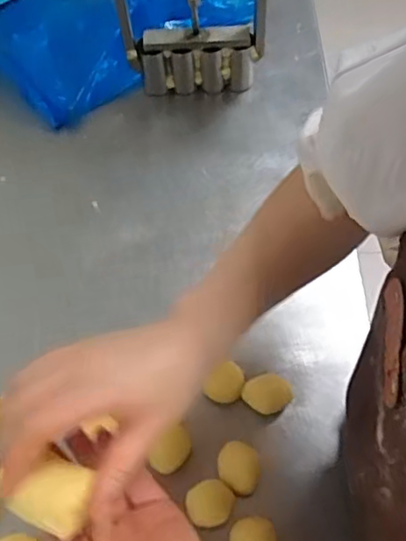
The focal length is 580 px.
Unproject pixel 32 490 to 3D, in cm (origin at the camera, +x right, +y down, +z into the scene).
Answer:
(-9.7, 12.6, 34.7)

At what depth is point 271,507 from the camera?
0.561 metres

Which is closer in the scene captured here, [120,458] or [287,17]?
[120,458]

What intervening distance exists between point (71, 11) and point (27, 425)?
0.740 m

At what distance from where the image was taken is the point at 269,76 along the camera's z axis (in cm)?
84.2

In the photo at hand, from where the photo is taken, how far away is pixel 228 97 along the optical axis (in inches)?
32.31

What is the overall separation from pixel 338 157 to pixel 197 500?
13.61 inches

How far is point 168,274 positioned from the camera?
0.640 m

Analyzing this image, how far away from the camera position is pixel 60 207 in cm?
71.4

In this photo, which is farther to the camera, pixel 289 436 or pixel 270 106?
pixel 270 106

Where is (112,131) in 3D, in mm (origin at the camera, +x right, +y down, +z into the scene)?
(-121, -189, 789)

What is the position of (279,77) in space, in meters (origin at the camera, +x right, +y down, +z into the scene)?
(0.111, -0.279, 0.825)

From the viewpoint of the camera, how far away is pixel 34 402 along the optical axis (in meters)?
0.348

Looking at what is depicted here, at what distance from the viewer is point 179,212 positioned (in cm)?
72.0

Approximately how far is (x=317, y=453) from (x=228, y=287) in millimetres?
249

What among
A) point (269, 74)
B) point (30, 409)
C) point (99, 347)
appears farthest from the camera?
point (269, 74)

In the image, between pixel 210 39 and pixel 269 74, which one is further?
pixel 269 74

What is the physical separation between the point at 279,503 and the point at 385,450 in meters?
0.276

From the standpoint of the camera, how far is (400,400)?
29.6 cm

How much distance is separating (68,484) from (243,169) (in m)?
0.481

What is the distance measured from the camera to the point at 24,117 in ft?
2.518

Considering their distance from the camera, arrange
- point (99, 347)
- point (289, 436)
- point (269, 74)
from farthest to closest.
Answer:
point (269, 74)
point (289, 436)
point (99, 347)

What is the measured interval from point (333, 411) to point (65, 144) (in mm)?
474
